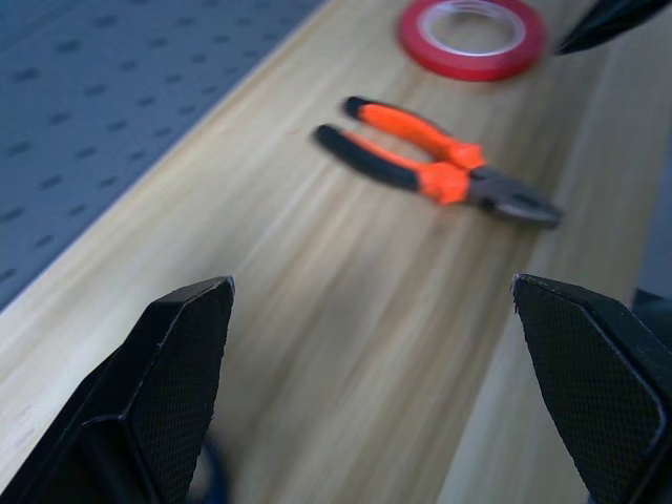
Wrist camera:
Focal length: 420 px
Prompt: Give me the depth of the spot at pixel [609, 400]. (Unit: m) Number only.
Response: 0.066

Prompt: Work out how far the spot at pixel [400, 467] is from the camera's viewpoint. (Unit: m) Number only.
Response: 0.183

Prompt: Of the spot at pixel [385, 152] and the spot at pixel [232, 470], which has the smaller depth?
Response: spot at pixel [232, 470]

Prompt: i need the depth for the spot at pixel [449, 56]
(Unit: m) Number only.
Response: 0.311

